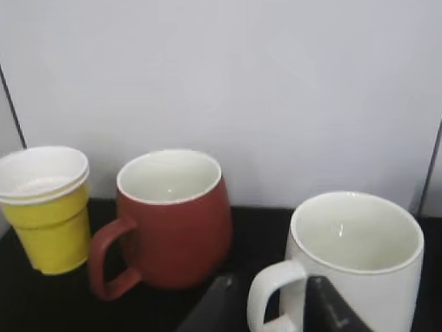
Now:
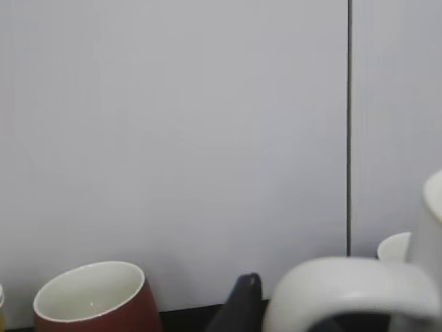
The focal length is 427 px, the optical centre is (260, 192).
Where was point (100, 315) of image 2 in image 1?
[177, 202]
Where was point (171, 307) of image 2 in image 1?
[242, 202]
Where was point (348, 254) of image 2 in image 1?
[431, 181]
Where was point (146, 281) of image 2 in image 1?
[222, 177]
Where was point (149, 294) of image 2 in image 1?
[223, 188]
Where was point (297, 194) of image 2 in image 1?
[389, 108]
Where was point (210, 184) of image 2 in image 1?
[297, 84]
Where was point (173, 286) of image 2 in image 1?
[244, 183]
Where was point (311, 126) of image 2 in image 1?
[425, 31]
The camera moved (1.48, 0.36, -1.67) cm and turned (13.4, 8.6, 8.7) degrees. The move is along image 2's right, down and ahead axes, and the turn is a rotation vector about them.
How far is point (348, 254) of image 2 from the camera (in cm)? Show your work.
Match in image 1: (431, 181)
Lens distortion: small
Corrected for the turn = (431, 181) rotated by (-13.4, -8.6, -8.7) degrees = (366, 260)
Disparity in x = 366 − 348 = 18 px
Pixels from centre = 366 − 260 = 106 px
Depth = (focal length × move right − pixels from centre × move ahead) ÷ disparity = (427 × 1.48 − 106 × (-1.67)) ÷ 18 = (631.96 − (-177.02)) ÷ 18 = 808.98 ÷ 18 = 44.9 cm
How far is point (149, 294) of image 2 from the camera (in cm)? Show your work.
Match in image 1: (223, 188)
Lens distortion: small
Corrected for the turn = (223, 188) rotated by (-13.4, -8.6, -8.7) degrees = (163, 302)
Disparity in x = 163 − 149 = 14 px
Pixels from centre = 163 − 260 = -97 px
Depth = (focal length × move right − pixels from centre × move ahead) ÷ disparity = (427 × 1.48 − (-97) × (-1.67)) ÷ 14 = (631.96 − 161.99) ÷ 14 = 469.97 ÷ 14 = 33.6 cm
